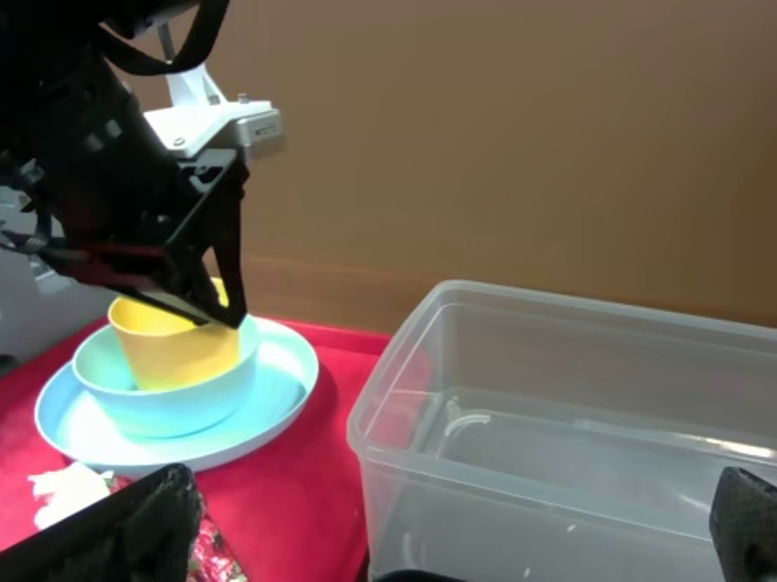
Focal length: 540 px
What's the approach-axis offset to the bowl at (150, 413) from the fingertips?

about 0.192 m

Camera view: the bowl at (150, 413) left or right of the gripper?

left

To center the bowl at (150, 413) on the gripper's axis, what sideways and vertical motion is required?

left by 0.187 m and down by 0.129 m

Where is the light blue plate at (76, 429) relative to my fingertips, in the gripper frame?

left by 0.250 m, down by 0.154 m and forward by 0.206 m

